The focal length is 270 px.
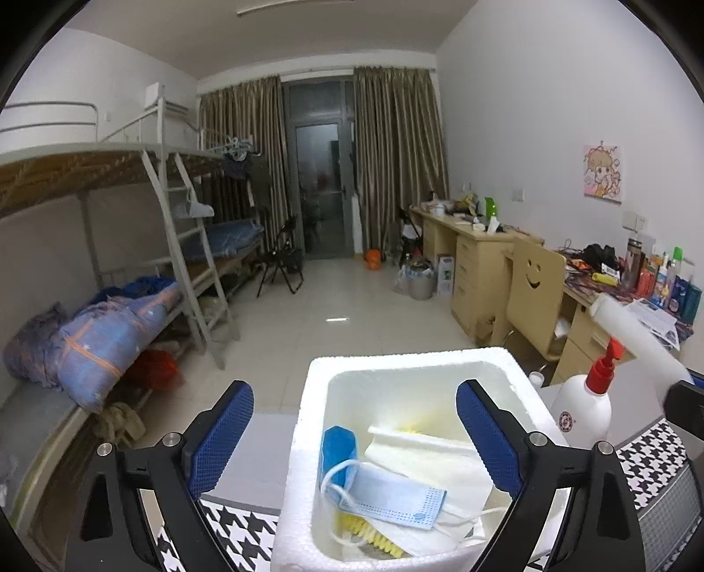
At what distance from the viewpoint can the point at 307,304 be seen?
8.197 feet

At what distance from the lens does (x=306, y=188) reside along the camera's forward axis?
11.319 ft

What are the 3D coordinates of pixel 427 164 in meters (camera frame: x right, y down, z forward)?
(0.981, -1.895, 3.164)

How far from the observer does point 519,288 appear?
1070 millimetres

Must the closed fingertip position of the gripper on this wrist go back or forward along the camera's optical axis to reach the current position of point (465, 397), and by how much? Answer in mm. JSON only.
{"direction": "back", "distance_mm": 36}

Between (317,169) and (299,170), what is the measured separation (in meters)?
0.245

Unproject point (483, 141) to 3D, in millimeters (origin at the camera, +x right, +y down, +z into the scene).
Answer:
(1270, -1630, 2082)

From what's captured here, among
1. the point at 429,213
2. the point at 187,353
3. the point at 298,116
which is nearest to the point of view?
the point at 187,353

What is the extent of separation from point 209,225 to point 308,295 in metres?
1.803

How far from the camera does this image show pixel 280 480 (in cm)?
26.8

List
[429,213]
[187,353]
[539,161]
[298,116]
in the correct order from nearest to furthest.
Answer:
[539,161] < [187,353] < [429,213] < [298,116]

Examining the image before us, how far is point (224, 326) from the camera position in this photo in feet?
7.127

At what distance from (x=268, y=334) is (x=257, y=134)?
106.52 inches

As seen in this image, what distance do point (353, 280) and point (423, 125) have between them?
7.575 ft

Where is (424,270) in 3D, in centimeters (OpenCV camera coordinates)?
(62.4, -31.8, 234.5)

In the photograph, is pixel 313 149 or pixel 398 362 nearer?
pixel 398 362

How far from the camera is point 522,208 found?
1.728m

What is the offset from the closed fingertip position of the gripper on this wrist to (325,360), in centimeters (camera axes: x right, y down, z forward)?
(-2.3, 1.0, 9.1)

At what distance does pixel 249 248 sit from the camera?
2.927 m

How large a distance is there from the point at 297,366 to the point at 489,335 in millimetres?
1303

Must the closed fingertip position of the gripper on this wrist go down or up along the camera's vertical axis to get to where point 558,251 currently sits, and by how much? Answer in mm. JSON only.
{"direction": "up", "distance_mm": 343}

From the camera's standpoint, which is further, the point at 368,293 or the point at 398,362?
the point at 368,293

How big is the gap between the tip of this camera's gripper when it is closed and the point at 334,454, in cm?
5.3

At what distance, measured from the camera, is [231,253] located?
260.7 cm

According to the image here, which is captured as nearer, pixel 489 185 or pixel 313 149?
pixel 489 185

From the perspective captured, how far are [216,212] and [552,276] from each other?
3853 mm

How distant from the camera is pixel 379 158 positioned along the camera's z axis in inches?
123.20
